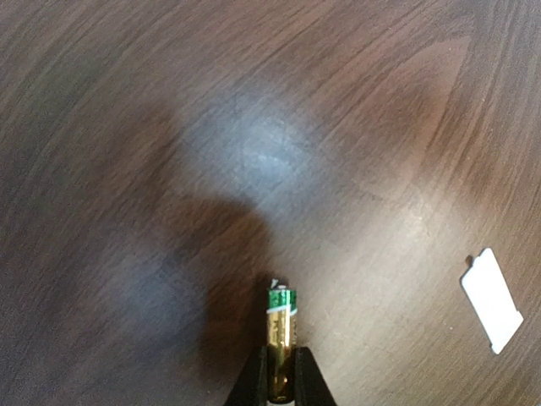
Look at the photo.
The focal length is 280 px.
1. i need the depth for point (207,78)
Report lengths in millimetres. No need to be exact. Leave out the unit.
96
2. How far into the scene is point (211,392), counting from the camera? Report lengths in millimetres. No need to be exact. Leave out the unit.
98
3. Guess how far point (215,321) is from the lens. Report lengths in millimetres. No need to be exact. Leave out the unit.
98
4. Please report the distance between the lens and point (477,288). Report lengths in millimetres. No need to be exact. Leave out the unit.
113
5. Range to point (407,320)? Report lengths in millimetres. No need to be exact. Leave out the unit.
108
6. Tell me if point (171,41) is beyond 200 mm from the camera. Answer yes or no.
No
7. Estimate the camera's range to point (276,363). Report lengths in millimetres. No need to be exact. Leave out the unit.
86
